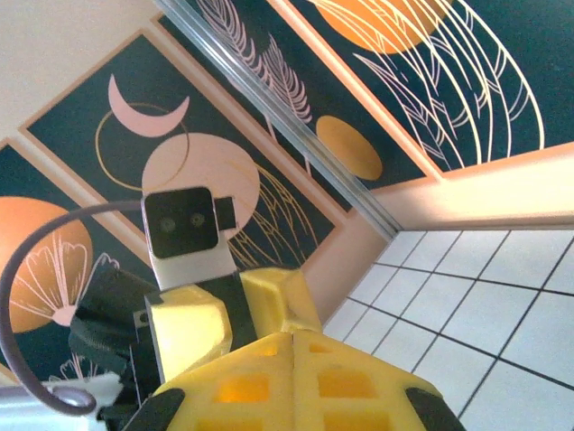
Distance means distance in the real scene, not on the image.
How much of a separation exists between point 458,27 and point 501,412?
408 millimetres

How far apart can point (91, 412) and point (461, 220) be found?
0.637 meters

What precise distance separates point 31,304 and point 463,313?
0.770m

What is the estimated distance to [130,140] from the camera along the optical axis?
751 millimetres

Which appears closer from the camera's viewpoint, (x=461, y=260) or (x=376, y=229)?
(x=461, y=260)

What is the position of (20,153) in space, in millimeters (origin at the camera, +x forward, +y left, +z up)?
(692, 524, 122)

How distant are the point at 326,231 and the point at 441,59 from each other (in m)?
0.487

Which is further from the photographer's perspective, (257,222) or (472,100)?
(257,222)

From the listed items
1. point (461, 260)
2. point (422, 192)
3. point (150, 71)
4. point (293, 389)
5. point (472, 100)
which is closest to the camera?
point (293, 389)

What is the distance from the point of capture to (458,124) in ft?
1.630

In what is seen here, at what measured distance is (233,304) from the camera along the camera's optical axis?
203 millimetres

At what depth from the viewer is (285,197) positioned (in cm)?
83.5

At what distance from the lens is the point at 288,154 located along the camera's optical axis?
84.2cm

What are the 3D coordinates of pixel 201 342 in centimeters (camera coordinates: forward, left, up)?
(13.6, 3.3, -4.9)

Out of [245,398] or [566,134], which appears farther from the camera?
[566,134]

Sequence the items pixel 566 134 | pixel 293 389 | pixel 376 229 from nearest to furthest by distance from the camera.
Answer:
pixel 293 389
pixel 566 134
pixel 376 229

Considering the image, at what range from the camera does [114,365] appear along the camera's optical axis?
27.0 centimetres

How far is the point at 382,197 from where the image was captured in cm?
82.5

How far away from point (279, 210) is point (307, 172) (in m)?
0.114

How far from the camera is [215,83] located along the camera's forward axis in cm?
80.4

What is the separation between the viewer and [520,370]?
1.228 ft

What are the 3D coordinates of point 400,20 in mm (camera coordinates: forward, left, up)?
(436, -139, 239)

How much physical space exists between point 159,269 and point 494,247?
517 mm
